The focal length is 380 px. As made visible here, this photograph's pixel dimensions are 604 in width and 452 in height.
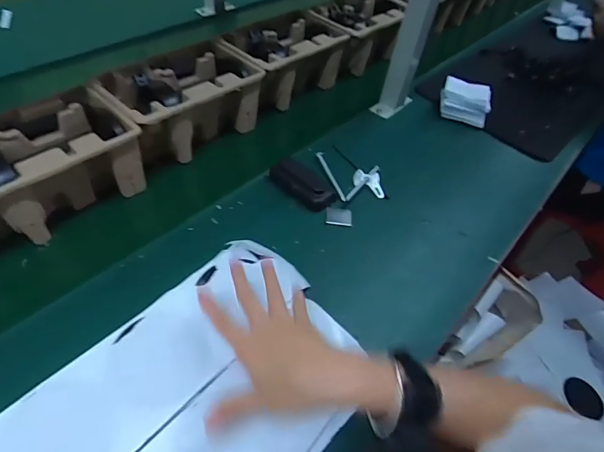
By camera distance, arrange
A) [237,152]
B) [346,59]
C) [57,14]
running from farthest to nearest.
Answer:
[57,14] → [346,59] → [237,152]

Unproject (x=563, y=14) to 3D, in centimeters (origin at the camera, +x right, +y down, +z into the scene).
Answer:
(79.2, -64.0, 113.5)

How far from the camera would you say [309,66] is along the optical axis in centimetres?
71.0

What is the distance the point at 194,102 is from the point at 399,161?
359 mm

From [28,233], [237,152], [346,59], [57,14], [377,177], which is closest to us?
[28,233]

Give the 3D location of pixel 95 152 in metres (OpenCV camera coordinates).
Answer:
(-0.251, -0.090, 0.457)

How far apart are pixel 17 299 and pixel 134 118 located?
0.27 metres

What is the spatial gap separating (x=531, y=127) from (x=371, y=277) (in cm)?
49.6

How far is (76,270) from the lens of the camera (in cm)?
54.6

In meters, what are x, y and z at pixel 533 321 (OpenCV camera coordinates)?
(0.455, 0.187, 0.736)

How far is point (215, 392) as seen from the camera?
1.184 feet

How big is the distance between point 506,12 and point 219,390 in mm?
1587

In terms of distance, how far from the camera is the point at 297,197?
1.825 feet

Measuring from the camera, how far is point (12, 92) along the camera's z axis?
2.643 ft

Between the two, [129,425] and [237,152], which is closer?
[129,425]

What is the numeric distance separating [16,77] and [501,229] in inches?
38.97

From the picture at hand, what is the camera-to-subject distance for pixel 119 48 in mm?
861

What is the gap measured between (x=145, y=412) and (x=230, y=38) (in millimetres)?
597

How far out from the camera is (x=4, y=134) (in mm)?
453

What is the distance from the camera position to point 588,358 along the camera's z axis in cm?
99.6

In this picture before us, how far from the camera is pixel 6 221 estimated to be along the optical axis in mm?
433

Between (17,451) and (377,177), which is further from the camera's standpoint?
(377,177)

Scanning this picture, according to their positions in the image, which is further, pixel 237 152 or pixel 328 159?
pixel 237 152
